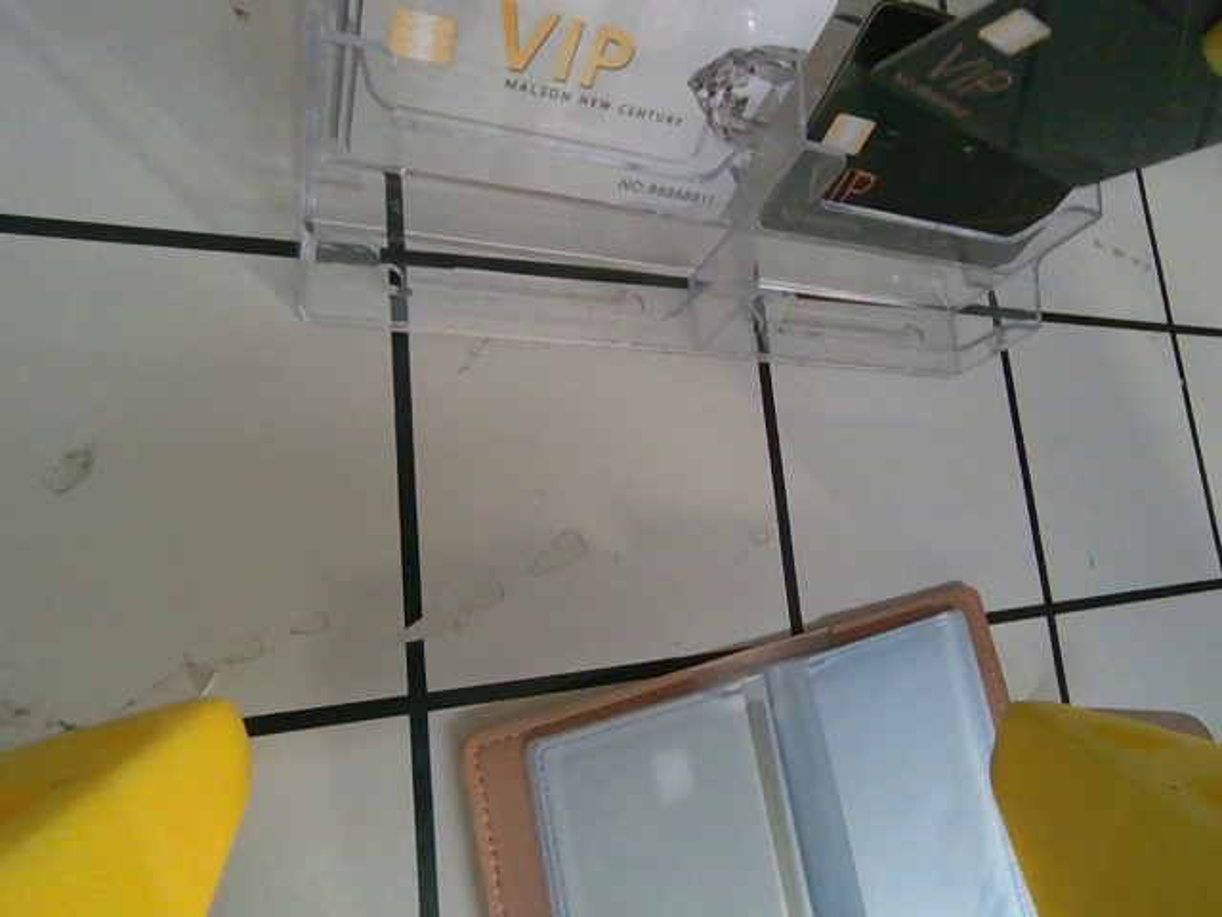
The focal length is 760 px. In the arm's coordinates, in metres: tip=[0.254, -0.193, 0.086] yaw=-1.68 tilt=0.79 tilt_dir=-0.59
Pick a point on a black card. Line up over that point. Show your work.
Black card: at (1093, 94)
Going straight down, the gripper lands at: (460, 692)
Error right in the image ≈ 0.107 m
Error up in the image ≈ 0.123 m
Image right, in the arm's axes = (cos(yaw), sin(yaw)) = (cos(-1.68), sin(-1.68)) = (-0.109, -0.994)
Image up, in the arm's axes = (-sin(yaw), cos(yaw)) = (0.994, -0.109)
Move = error right × image right + error up × image up = 0.107 × (-0.109, -0.994) + 0.123 × (0.994, -0.109) = (0.111, -0.120) m
Goal = tip + move = (0.254, -0.193) + (0.111, -0.120) = (0.365, -0.313) m
Length of the move = √(0.111² + (-0.120)²) = 0.163 m
Already lined up (within 0.02 m)? 0.163 ≥ 0.02, so no
